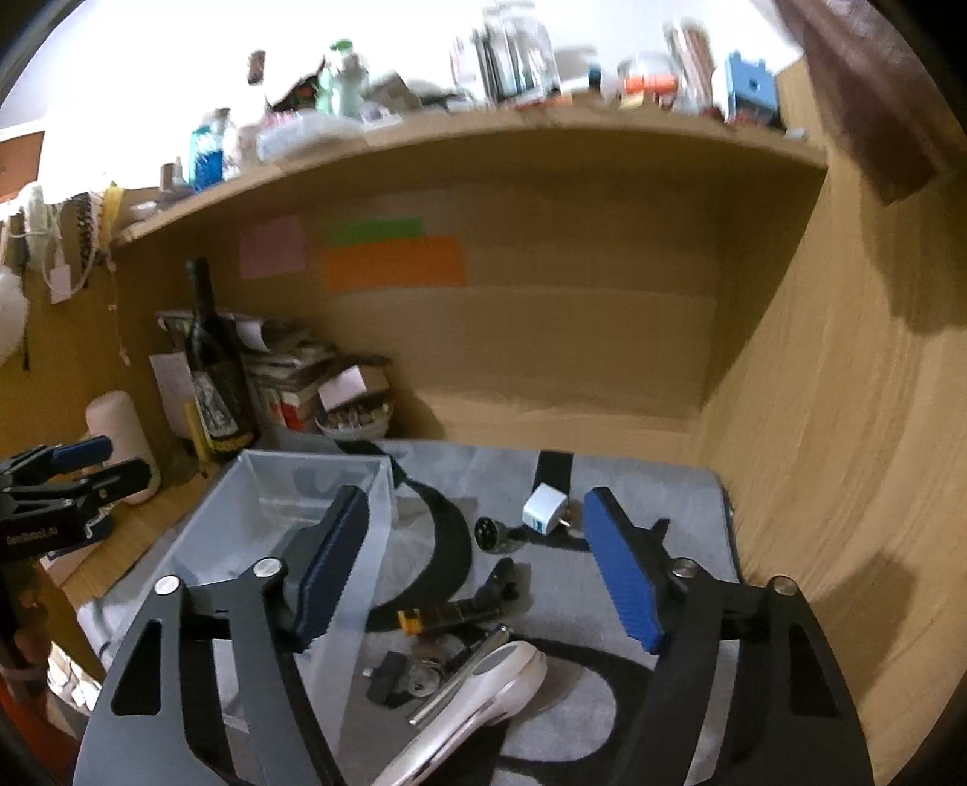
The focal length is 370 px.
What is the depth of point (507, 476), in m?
0.422
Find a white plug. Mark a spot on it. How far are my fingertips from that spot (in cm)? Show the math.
Where the fingertips would meet: pixel (477, 502), depth ≈ 12.9 cm
White plug: pixel (545, 508), depth ≈ 33.5 cm
Forward = object depth − fingertip depth = 33.5 − 12.9 = 20.6 cm
Right of the fingertips ≈ 6.6 cm
Down from the fingertips ≈ 6.5 cm
Distance = √(forward² + right² + down²) = √(20.6² + 6.6² + 6.5²) = 22.6 cm
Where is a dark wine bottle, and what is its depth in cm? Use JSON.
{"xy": [223, 399], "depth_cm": 38.1}
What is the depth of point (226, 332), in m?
0.376
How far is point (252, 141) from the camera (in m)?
0.248
